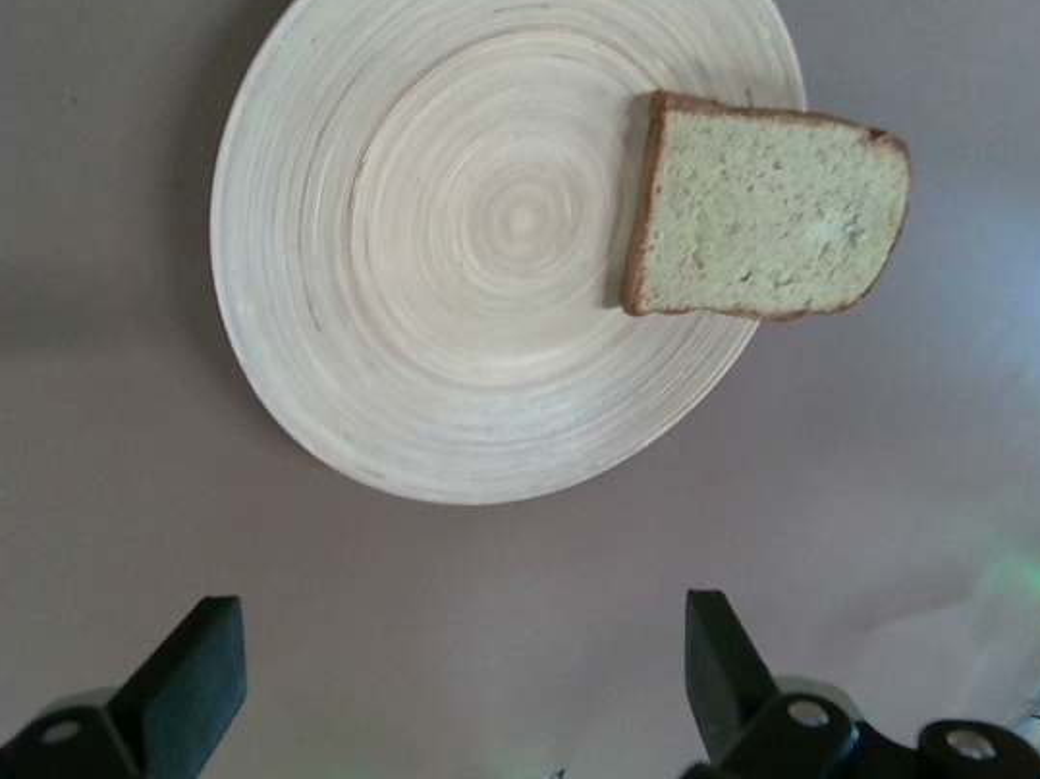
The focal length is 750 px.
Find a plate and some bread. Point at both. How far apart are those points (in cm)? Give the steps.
Plate: at (429, 157), depth ≈ 34.3 cm
Bread: at (768, 209), depth ≈ 38.5 cm
Gap across the image ≈ 17.1 cm
Depth gap = 38.5 − 34.3 = 4.2 cm
Straight-line distance = √(gap across the image² + depth gap²) = √(17.1² + 4.2²) = 17.6 cm
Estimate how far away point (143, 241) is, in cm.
31.8
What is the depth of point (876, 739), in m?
0.106
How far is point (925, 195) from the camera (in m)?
0.511
